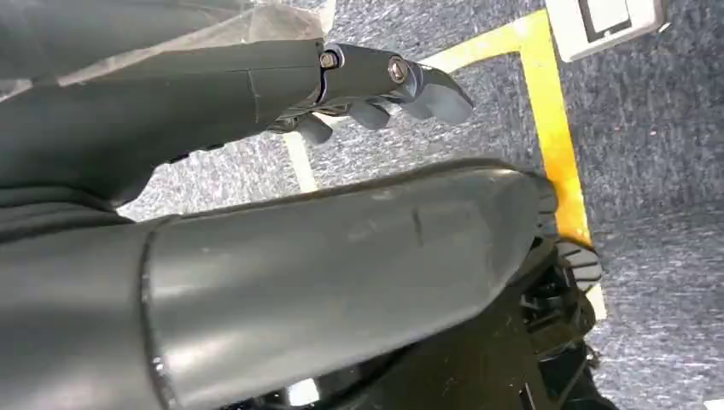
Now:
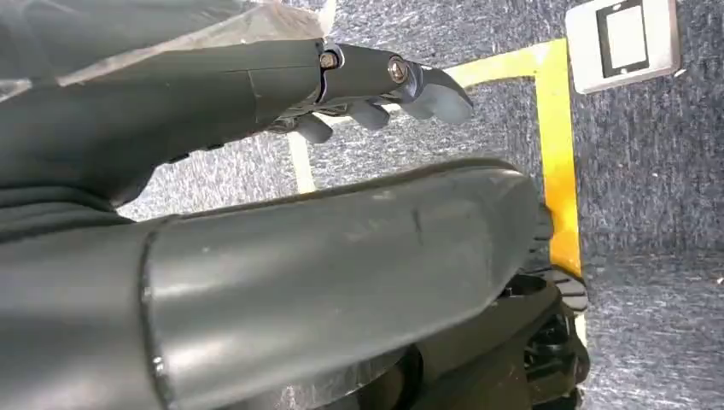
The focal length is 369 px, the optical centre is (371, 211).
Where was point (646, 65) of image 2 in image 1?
[629, 24]
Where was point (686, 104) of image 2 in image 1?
[675, 58]
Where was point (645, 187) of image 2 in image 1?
[644, 147]
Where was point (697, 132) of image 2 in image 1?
[689, 85]
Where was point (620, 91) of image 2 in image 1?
[606, 54]
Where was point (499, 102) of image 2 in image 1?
[487, 81]
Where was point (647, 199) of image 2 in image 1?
[648, 159]
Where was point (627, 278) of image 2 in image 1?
[639, 242]
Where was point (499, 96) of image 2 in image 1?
[486, 75]
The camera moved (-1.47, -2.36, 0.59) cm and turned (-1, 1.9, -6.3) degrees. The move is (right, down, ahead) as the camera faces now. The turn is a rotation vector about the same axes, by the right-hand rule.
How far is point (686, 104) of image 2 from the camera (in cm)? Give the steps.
Same point in image 1: (675, 58)
Lens distortion: small
Without the rotation = (675, 58) rotated by (1, -1.9, 6.3) degrees = (672, 88)
Disparity in y = 88 - 104 = -16 px
Pixels from centre = 88 - 211 = -123 px
Depth = (focal length × move down - pixels from centre × move ahead) / disparity = (369 × (-2.36) - (-123) × 0.59) / (-16) = (-870.84 - (-72.57)) / (-16) = -798.27 / (-16) = 49.9 cm
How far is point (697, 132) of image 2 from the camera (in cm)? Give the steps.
Same point in image 1: (689, 85)
Lens distortion: small
Without the rotation = (689, 85) rotated by (1, -1.9, 6.3) degrees = (682, 116)
Disparity in y = 116 - 132 = -16 px
Pixels from centre = 116 - 211 = -95 px
Depth = (focal length × move down - pixels from centre × move ahead) / disparity = (369 × (-2.36) - (-95) × 0.59) / (-16) = (-870.84 - (-56.05)) / (-16) = -814.79 / (-16) = 50.9 cm
